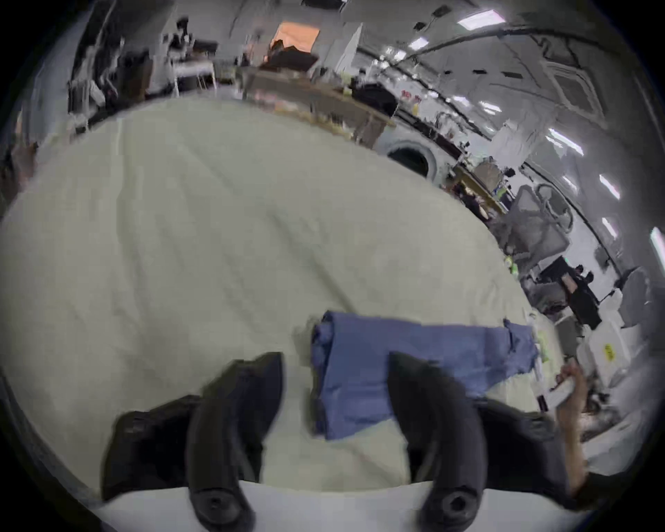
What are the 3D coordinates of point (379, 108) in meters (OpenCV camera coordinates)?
(0.249, -0.846, 0.818)

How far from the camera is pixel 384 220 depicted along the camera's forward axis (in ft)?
1.15

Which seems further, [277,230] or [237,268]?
[277,230]

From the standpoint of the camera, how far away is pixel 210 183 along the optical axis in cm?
21.7

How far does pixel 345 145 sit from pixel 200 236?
21.90 inches

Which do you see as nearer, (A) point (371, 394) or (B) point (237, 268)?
(A) point (371, 394)

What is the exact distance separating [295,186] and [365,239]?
0.444 feet

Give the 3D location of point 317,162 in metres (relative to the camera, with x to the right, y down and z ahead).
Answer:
(-0.033, -0.219, 0.378)

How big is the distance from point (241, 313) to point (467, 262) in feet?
1.70

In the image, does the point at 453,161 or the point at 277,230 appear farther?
the point at 453,161

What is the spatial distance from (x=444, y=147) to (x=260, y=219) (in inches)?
54.45

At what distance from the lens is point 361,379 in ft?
0.49

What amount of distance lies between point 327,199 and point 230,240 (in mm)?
172

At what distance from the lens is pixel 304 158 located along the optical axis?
0.37m

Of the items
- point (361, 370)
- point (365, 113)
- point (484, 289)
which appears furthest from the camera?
point (365, 113)

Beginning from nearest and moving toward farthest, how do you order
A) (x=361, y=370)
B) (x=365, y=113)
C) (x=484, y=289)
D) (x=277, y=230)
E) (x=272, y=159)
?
(x=361, y=370), (x=277, y=230), (x=272, y=159), (x=484, y=289), (x=365, y=113)

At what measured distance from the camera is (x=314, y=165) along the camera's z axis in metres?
0.36

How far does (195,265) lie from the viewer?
0.508ft

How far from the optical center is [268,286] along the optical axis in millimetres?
179

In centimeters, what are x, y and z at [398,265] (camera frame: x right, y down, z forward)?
(10.0, -0.2, 28.9)

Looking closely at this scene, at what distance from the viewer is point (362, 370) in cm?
15.3

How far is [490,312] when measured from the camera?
368 mm

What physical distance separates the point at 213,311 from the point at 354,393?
13.7 cm
